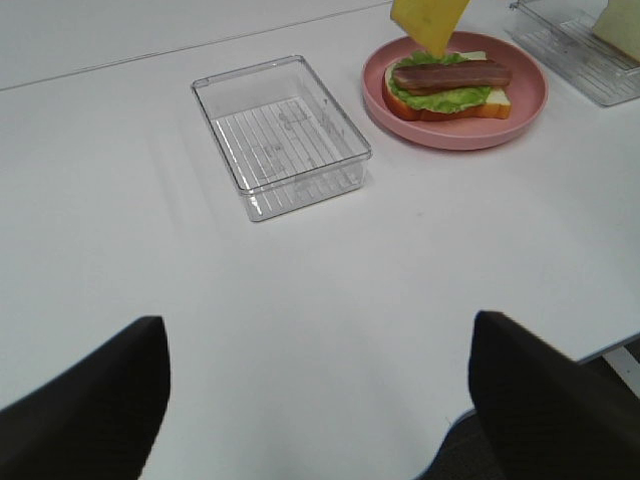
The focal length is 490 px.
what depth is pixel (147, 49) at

67.5 centimetres

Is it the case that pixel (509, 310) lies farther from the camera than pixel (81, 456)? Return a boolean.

true

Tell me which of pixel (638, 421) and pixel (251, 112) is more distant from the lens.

pixel (251, 112)

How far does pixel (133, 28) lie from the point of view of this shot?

71.1 centimetres

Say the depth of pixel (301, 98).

59.4 centimetres

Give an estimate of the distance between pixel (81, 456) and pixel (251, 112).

53.8 centimetres

